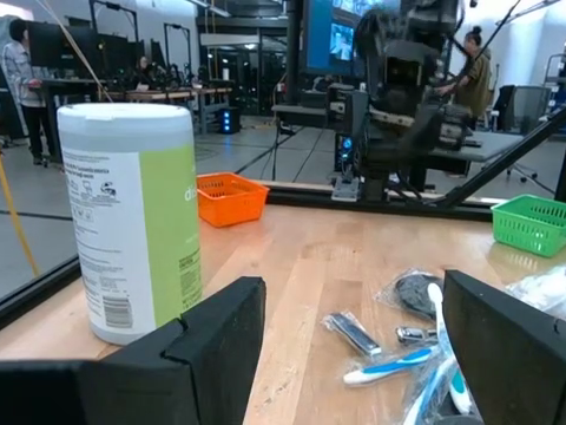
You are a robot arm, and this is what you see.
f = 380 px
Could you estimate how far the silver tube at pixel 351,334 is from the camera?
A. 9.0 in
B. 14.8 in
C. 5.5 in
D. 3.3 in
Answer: B
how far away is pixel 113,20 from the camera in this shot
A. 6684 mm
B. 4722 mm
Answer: B
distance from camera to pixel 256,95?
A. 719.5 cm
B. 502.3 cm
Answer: B
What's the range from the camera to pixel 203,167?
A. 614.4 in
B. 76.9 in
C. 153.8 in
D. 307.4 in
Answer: C
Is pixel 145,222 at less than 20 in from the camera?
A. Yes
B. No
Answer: A
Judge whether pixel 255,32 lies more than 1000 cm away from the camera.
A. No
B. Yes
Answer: A
